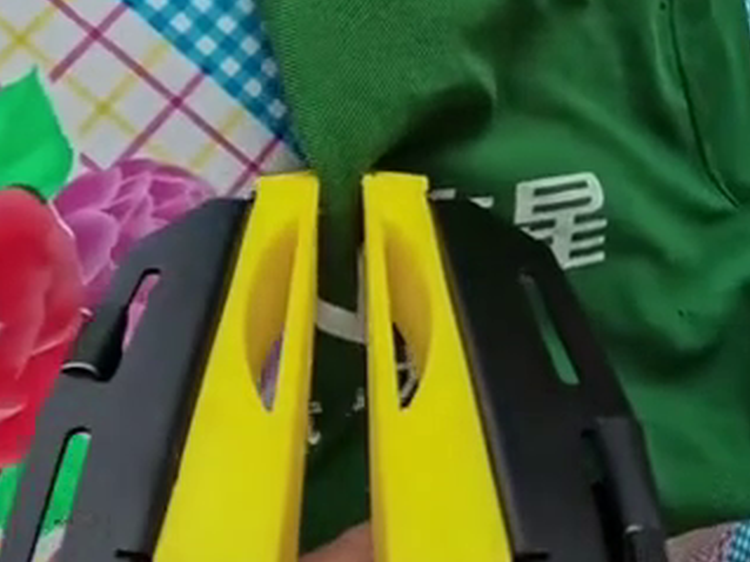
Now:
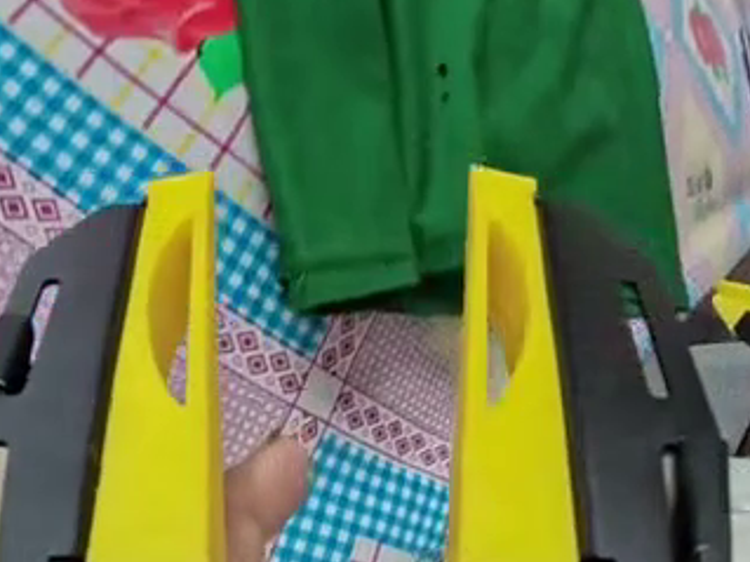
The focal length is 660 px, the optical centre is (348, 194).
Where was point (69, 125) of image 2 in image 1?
out of view
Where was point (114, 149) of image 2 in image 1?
out of view
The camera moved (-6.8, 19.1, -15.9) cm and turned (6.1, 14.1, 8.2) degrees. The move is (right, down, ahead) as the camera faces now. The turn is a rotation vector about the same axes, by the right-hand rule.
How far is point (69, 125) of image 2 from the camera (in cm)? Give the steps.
Same point in image 1: out of view, so can't triangulate
Depth by eye ≈ 24.6 cm
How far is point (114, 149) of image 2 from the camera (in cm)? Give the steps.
Same point in image 1: out of view, so can't triangulate
Depth by eye ≈ 25.8 cm
